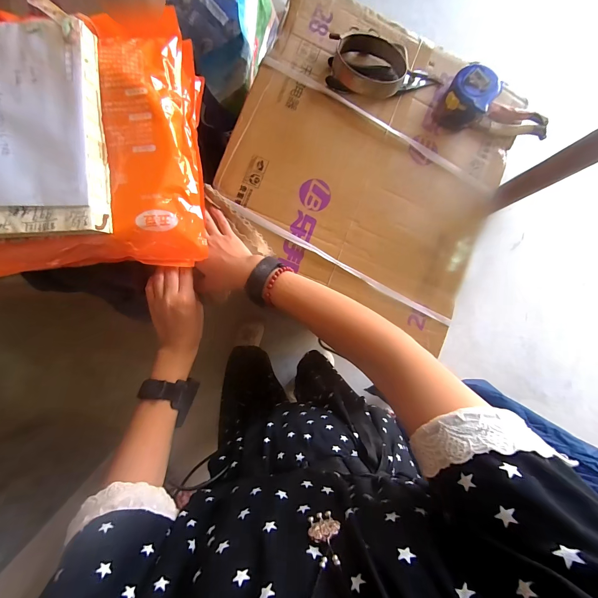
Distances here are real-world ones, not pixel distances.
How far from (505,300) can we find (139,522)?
66.07 inches

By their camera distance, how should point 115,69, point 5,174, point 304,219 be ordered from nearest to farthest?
point 5,174 < point 115,69 < point 304,219

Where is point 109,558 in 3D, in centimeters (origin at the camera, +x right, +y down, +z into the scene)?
(-15.0, 20.6, 23.5)

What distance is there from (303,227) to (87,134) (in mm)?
285

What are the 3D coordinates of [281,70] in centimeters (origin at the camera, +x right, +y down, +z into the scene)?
(-2.8, -36.0, 46.7)

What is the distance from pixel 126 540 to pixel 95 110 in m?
0.404

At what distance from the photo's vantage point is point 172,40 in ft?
1.094

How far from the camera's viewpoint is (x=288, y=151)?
46.9 centimetres

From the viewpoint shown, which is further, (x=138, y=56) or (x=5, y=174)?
(x=138, y=56)

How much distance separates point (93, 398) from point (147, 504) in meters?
1.402

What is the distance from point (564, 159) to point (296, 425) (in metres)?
0.531

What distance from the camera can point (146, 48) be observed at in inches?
12.81

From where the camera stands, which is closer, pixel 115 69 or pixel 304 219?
pixel 115 69

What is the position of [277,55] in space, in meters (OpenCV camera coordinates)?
(-0.034, -0.380, 0.463)

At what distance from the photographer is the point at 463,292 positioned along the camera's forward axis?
59.33 inches

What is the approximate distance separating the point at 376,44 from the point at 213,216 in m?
0.370

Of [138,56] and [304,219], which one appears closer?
[138,56]

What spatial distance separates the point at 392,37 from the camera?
488 millimetres

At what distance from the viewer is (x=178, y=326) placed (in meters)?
0.401

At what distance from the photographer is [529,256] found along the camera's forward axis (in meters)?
1.515

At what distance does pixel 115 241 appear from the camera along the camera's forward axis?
0.320 m

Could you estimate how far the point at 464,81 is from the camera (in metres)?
0.467

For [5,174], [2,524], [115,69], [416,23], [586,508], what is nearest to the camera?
[586,508]
